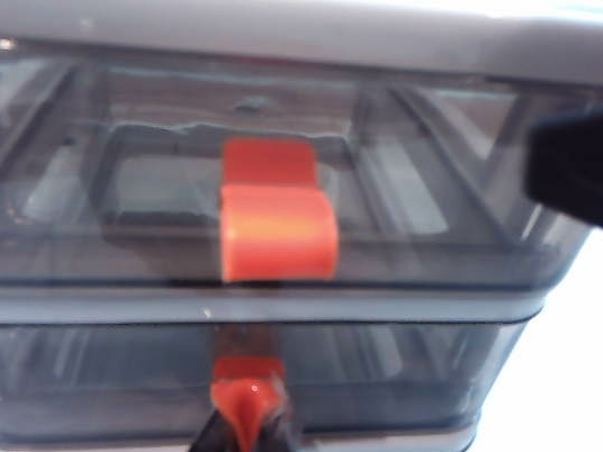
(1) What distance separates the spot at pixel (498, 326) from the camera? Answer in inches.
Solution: Approximately 4.5 in
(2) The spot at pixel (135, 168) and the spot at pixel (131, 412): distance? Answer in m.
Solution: Approximately 0.062 m
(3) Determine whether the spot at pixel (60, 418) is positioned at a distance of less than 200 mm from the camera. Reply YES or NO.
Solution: YES
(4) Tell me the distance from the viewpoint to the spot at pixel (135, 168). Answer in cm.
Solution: Approximately 8.1 cm
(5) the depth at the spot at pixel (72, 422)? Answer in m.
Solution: Approximately 0.115 m
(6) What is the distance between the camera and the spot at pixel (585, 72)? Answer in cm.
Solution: Approximately 7.7 cm
